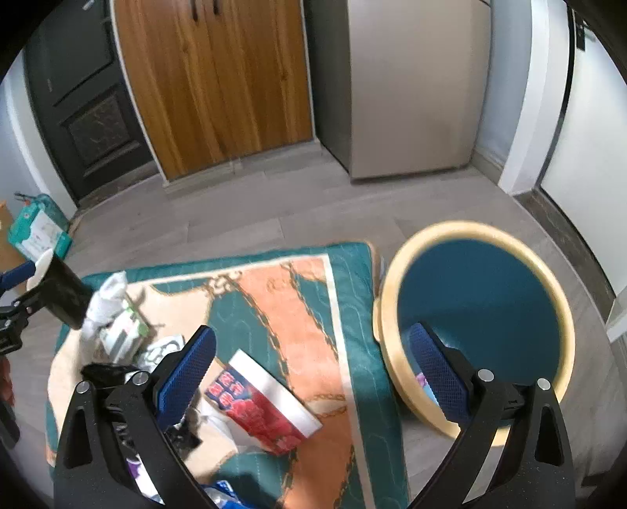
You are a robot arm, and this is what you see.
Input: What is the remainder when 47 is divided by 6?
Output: The remainder is 5.
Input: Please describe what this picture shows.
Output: A robotic gripper is positioned above an indoor floor on which a patterned cloth holds a pile of assorted packages and other items beside a round open container, with cabinetry and doors in the background.
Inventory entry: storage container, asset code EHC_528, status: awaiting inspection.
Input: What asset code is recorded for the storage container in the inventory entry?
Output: EHC_528
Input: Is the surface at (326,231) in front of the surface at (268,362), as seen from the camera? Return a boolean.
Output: False
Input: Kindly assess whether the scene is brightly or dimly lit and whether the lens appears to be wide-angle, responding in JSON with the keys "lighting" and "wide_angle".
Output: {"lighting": "bright", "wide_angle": true}
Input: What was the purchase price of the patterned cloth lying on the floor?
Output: The photo cannot show that.
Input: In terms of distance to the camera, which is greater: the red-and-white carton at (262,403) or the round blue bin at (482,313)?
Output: The round blue bin.
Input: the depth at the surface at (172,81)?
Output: 50.5 cm.
